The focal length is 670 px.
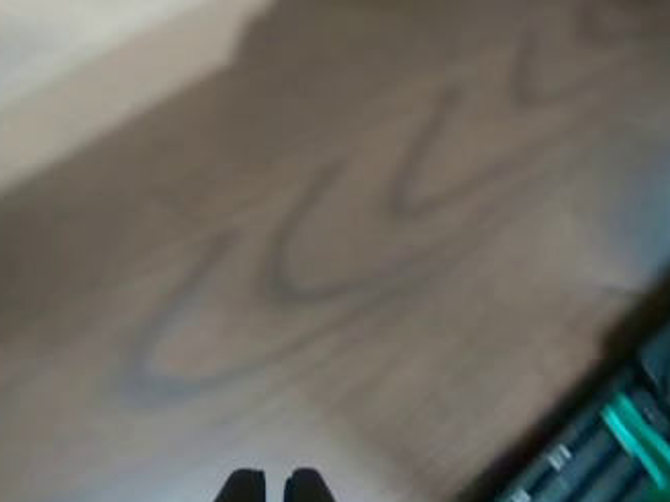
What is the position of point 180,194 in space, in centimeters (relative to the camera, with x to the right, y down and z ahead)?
(-8.6, -3.1, 36.5)

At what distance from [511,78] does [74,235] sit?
31.7 centimetres

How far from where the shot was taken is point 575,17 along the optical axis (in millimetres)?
521

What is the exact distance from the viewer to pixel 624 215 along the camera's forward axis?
486mm

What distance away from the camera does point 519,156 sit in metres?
0.464

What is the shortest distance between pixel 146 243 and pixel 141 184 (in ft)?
0.111

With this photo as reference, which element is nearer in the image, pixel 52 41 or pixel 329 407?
pixel 52 41

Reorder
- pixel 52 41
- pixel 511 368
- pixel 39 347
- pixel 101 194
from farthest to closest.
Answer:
pixel 511 368
pixel 101 194
pixel 39 347
pixel 52 41

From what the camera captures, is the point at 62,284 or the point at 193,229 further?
the point at 193,229

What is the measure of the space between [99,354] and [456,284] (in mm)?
217

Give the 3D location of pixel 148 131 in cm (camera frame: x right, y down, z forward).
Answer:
(-10.6, -6.7, 36.7)

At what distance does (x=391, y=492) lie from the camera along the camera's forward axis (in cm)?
36.7

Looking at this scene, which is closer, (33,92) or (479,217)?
(33,92)

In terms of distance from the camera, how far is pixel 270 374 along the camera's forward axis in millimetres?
358

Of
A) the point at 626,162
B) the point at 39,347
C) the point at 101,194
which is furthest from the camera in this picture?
the point at 626,162

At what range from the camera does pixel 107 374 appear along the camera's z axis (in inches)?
12.77

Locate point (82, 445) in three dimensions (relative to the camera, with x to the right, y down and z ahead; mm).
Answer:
(-124, 96, 312)

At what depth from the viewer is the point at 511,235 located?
1.457ft

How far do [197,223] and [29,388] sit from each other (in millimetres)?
123

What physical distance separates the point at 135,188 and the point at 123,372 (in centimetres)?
10.0

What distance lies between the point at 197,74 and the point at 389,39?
0.137 meters

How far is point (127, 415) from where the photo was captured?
32.3 cm

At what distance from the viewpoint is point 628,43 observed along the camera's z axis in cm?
53.6
